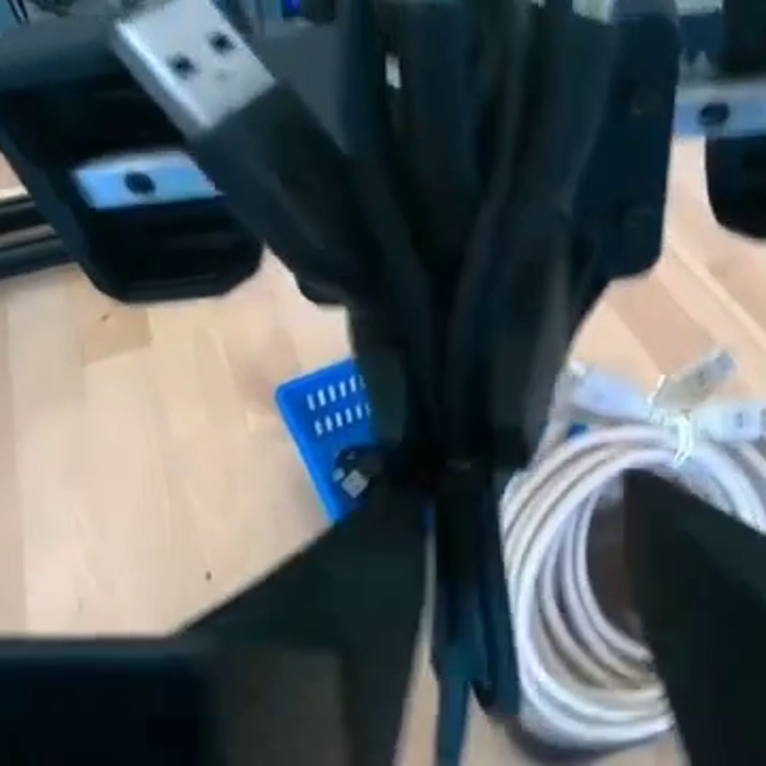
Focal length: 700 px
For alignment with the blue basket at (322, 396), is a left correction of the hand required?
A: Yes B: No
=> A
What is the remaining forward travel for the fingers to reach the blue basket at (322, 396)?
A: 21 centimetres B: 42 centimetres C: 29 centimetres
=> C
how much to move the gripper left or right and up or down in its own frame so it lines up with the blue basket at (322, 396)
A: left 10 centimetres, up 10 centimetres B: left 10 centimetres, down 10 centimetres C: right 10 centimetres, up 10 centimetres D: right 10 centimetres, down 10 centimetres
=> B
